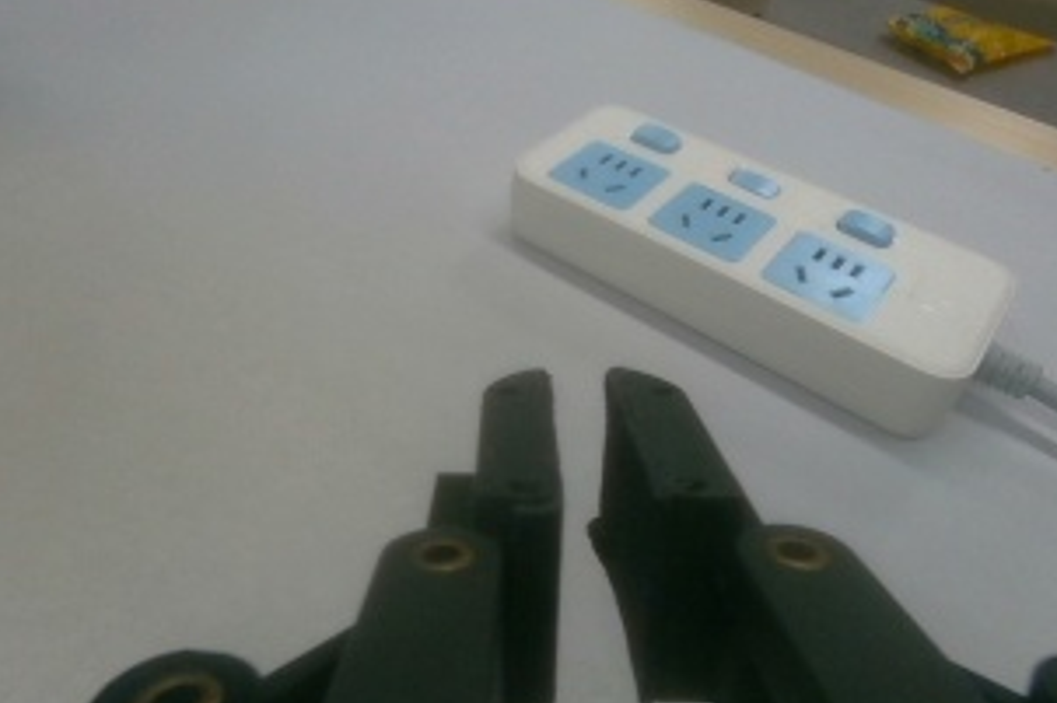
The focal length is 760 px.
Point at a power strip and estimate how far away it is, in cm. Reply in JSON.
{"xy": [852, 302], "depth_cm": 23.4}
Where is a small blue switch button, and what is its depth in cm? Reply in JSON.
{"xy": [862, 225], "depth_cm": 25.8}
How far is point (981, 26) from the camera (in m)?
2.219
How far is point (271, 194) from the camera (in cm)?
30.6
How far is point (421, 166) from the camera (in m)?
0.325
